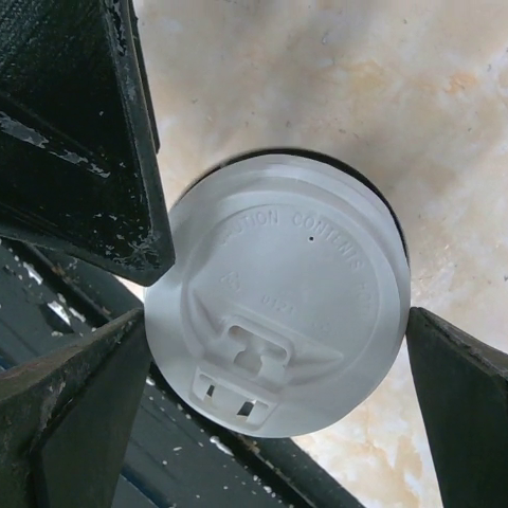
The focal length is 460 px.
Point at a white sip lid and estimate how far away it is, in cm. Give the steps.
Location: (276, 307)
Endpoints: (239, 432), (320, 162)
Apparent span = √((320 − 239)² + (432 − 162)²) = 282 px
Physical span ≈ 8.8 cm
Depth = focal length × physical span / apparent span = 460 × 8.8 / 282 = 14.4 cm
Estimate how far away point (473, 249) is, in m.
0.245
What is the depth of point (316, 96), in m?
0.239
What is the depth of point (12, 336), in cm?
28.4
